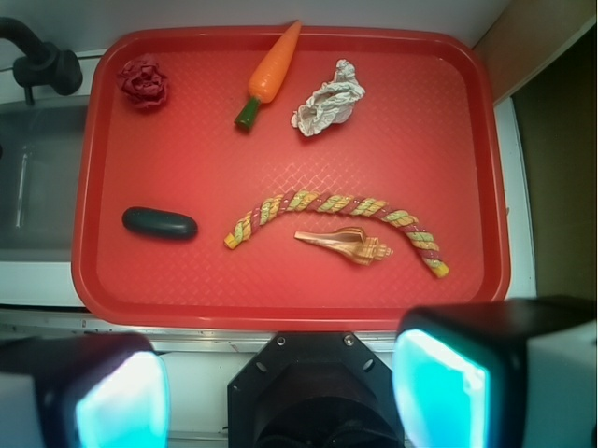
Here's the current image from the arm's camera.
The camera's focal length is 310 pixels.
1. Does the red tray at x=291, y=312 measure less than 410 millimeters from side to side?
yes
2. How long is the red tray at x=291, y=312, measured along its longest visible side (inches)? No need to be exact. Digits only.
15
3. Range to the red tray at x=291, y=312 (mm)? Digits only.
257
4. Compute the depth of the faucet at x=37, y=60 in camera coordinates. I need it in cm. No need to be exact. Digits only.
24
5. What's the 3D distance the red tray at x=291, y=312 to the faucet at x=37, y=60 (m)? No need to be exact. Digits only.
0.31
